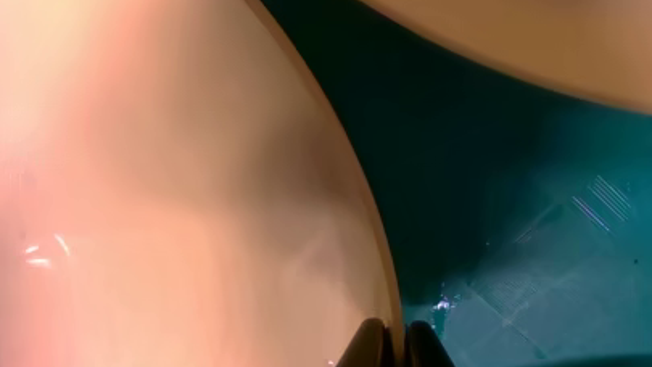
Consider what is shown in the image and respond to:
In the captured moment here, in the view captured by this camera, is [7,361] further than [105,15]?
Yes

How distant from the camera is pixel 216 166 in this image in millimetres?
102

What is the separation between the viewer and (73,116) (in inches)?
4.20

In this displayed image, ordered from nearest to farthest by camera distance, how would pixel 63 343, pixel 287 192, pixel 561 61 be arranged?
pixel 561 61 < pixel 287 192 < pixel 63 343

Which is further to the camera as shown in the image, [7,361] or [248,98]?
[7,361]

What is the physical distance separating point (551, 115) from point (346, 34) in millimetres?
38

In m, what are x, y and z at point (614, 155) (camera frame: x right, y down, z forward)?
(0.050, -0.005, 0.085)

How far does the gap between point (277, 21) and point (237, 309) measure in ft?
0.197

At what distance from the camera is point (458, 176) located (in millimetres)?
95

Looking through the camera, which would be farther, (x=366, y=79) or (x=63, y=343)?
(x=63, y=343)

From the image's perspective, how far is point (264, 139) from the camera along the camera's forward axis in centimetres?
9.7

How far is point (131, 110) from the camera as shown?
102 mm

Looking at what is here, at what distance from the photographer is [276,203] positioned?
10.1cm

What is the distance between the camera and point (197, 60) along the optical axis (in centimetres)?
9.5

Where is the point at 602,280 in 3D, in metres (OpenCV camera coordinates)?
(0.053, 0.019, 0.094)

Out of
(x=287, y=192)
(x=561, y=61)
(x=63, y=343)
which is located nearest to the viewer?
(x=561, y=61)

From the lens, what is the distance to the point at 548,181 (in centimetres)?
9.0

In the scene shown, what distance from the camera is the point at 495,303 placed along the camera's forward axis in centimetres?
10.2

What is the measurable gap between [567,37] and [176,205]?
80mm

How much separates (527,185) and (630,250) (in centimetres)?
2.3

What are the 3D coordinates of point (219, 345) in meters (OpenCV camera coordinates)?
(-0.023, 0.035, 0.119)

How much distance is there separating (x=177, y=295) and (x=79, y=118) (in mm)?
42

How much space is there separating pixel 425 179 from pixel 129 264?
2.63 inches
